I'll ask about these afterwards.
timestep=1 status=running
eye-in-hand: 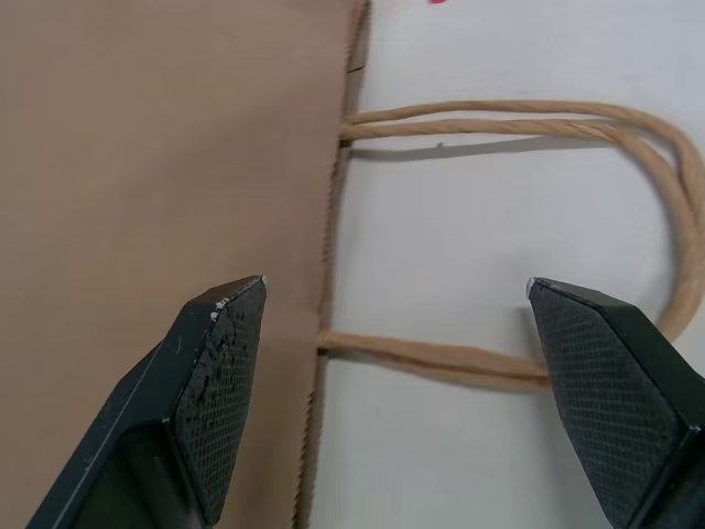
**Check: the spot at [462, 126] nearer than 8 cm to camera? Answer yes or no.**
No

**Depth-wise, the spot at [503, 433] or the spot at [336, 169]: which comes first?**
The spot at [503, 433]

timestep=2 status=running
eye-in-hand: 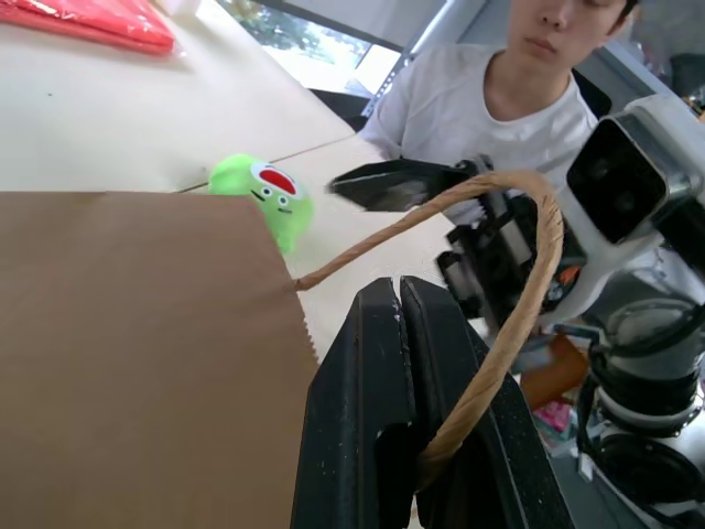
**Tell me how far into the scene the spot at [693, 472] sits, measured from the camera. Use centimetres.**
29.5 cm

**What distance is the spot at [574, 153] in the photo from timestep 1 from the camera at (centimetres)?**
11.4 cm

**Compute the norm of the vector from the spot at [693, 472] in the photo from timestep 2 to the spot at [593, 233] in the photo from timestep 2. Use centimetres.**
23.0 cm

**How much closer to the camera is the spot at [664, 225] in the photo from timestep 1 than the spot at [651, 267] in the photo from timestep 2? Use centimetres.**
14.3 cm

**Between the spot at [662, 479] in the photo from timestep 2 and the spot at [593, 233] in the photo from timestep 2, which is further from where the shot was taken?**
The spot at [662, 479] in the photo from timestep 2

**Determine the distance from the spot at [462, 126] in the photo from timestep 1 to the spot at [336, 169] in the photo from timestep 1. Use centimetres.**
4.3 cm

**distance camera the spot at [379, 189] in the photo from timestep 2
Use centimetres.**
19.1 cm

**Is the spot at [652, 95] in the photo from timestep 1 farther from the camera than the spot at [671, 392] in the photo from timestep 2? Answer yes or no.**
No

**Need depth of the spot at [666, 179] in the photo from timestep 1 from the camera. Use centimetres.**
10.2 cm

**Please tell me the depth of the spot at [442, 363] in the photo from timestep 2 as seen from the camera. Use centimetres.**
6.4 cm

